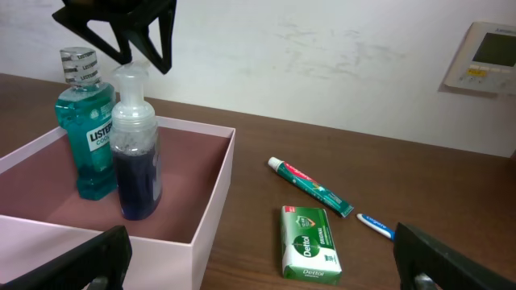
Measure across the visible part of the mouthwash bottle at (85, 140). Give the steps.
Actual span ≈ 17.5 cm
Edge pixels: (84, 47), (86, 198)
Apparent span = √((86 − 84)² + (198 − 47)²) = 151 px
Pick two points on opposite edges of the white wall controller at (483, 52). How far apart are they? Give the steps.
Actual span ≈ 12.7 cm
Edge pixels: (479, 90), (487, 23)
Apparent span = √((487 − 479)² + (90 − 23)²) = 67 px
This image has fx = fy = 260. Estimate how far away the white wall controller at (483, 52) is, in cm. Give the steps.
Distance from the camera = focal length × actual span / apparent span = 260 × 12.7 / 67 = 49.3 cm
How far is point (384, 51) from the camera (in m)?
0.53
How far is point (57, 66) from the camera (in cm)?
62.8
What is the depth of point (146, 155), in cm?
27.0
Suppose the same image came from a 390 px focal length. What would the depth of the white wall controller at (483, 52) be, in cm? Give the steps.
Distance from the camera = focal length × actual span / apparent span = 390 × 12.7 / 67 = 73.9 cm
